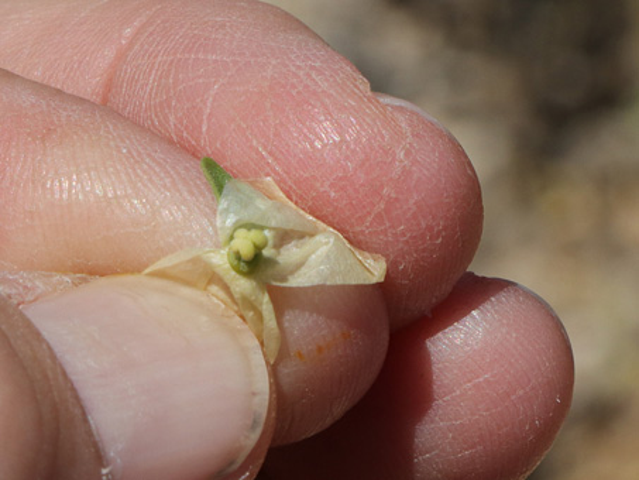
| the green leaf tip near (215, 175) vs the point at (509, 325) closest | green leaf tip near (215, 175) |
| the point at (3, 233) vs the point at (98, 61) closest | point at (3, 233) |
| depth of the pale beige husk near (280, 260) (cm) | 10 |
